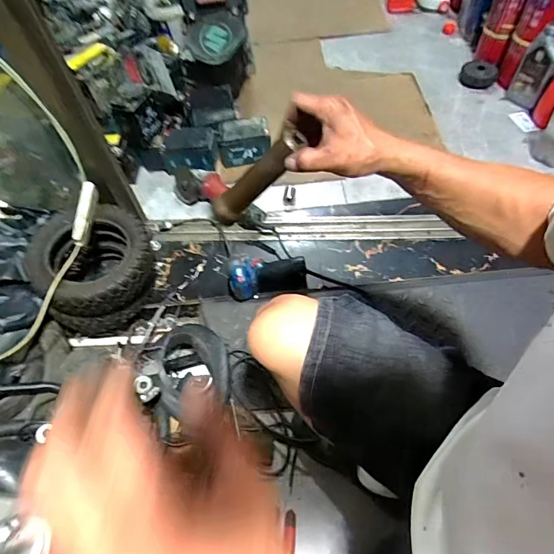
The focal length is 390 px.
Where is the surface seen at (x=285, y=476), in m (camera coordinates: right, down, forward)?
(0.017, 0.410, 0.813)

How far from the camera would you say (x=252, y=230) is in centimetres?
105.4

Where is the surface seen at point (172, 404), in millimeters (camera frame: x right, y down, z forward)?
(-218, 267, 820)

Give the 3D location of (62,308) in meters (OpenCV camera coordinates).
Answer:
(-0.459, 0.068, 0.834)

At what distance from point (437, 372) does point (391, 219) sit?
0.626 m

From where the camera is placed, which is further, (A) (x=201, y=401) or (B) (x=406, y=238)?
(B) (x=406, y=238)

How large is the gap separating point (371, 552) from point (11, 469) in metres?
0.676

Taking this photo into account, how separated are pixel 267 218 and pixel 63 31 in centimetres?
123.7

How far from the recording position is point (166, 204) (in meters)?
1.148

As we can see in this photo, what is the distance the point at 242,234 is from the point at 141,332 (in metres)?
0.365

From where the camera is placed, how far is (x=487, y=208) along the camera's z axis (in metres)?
0.456

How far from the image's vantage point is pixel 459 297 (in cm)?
94.3

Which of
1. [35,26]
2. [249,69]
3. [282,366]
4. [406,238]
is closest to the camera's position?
[282,366]

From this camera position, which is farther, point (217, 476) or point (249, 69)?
point (249, 69)

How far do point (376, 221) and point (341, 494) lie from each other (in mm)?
656

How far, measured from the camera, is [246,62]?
143.1cm

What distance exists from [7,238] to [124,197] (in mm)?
273

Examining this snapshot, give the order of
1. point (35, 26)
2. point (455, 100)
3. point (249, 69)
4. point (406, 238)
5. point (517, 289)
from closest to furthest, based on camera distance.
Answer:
point (35, 26) < point (517, 289) < point (406, 238) < point (455, 100) < point (249, 69)

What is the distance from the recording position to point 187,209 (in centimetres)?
113.1

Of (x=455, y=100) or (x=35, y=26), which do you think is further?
(x=455, y=100)

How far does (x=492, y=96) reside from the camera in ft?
4.476

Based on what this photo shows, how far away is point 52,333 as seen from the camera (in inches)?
36.61

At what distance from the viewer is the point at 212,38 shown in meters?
1.179
